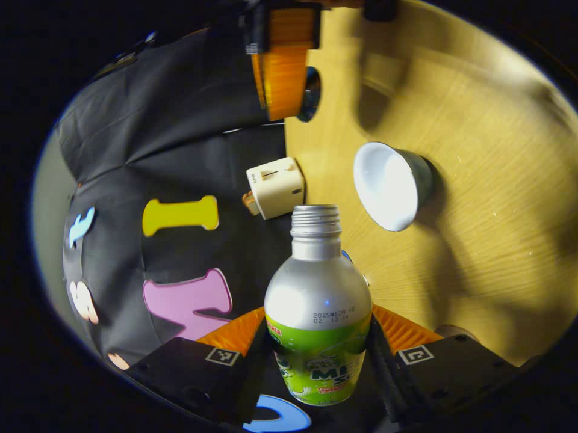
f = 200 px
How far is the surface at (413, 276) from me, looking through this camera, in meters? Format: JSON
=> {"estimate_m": 0.190}
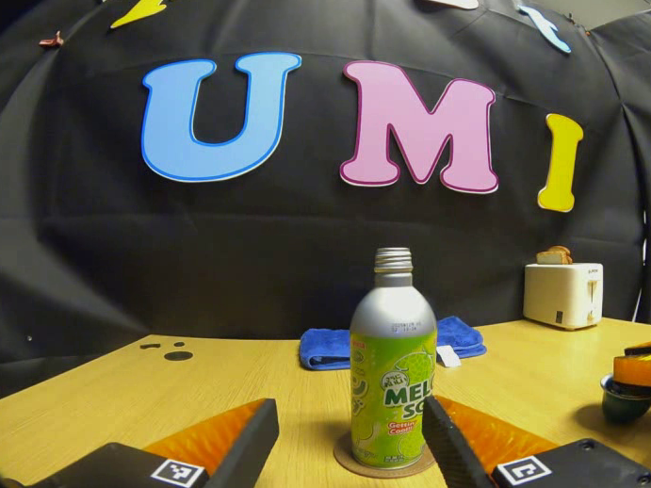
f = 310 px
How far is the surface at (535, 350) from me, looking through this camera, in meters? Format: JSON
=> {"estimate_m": 0.369}
